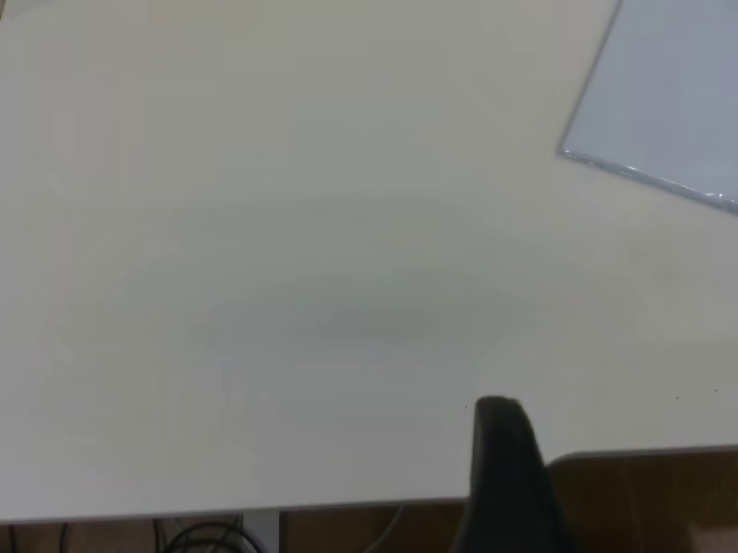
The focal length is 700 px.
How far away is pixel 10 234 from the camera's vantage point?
0.55 meters

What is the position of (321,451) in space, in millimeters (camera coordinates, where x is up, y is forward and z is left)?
(-111, 471, 37)

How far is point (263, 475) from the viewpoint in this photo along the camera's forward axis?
0.47m

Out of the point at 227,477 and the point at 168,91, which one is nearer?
the point at 227,477

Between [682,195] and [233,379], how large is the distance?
1.196ft

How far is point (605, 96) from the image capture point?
583 mm

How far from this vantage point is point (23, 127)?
58.8 centimetres

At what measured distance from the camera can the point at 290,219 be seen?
54.5 centimetres

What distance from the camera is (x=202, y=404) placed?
19.13 inches

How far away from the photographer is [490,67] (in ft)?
1.98

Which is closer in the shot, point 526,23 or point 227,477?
point 227,477

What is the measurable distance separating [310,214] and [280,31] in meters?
0.19

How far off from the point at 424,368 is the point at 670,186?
24.1cm

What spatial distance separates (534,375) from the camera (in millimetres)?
489

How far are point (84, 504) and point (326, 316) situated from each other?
200 millimetres

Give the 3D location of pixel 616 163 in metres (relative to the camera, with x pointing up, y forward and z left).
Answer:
(0.096, 0.556, -0.187)

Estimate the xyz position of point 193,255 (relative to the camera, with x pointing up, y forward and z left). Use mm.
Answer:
(23, 534, 139)

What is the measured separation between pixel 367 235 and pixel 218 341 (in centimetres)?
13.6

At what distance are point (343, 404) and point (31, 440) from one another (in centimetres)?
21.0

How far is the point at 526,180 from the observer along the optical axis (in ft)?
1.82
